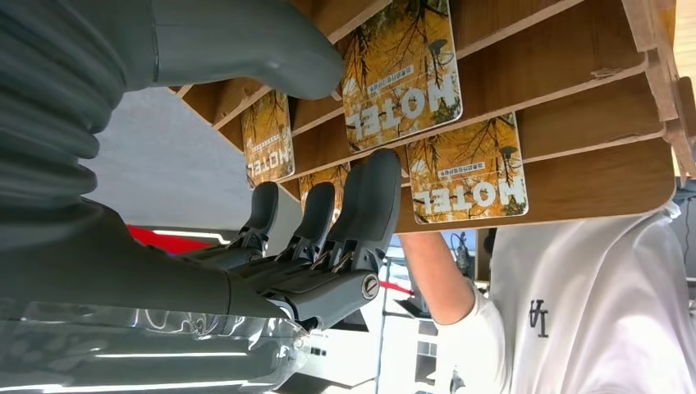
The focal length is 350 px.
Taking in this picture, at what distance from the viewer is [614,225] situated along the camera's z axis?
24.95 inches

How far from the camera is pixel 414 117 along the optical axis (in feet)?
0.381

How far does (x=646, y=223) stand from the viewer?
639mm

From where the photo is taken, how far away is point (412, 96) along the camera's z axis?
116mm

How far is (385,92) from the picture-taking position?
123mm

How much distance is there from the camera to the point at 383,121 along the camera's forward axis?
125 mm

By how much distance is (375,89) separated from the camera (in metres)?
0.126

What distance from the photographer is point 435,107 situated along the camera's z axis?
110 mm

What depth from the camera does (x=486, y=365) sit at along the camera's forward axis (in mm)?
639
